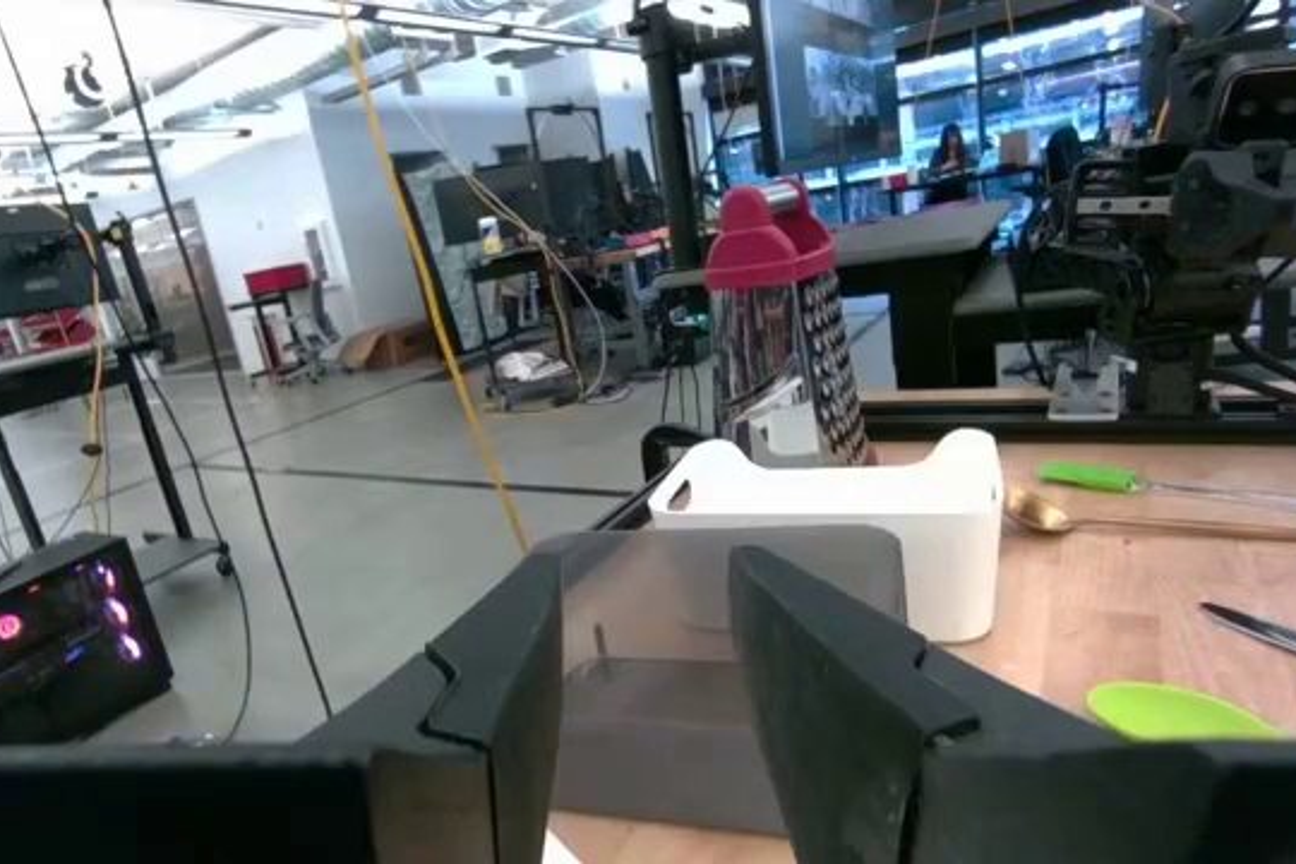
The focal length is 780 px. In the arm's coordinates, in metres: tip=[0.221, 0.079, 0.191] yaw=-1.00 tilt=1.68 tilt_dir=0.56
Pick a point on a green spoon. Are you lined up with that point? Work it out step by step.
Green spoon: at (1153, 711)
Spot straight below the gripper: below the image
Gap right in the image ≈ 0.218 m
Gap up in the image ≈ 0.199 m
Image right, in the arm's axes = (cos(yaw), sin(yaw)) = (cos(-1.00), sin(-1.00)) = (0.540, -0.841)
Image up, in the arm's axes = (-sin(yaw), cos(yaw)) = (0.841, 0.540)
Move = gap right · image right + gap up · image up = 0.218 · (0.540, -0.841) + 0.199 · (0.841, 0.540) = (0.285, -0.076) m
Target = tip + move = (0.221, 0.079) + (0.285, -0.076) = (0.506, 0.003) m
Length of the move = √(0.285² + (-0.076)²) = 0.295 m
Lined up (within 0.02 m)? 0.295 ≥ 0.02, so no
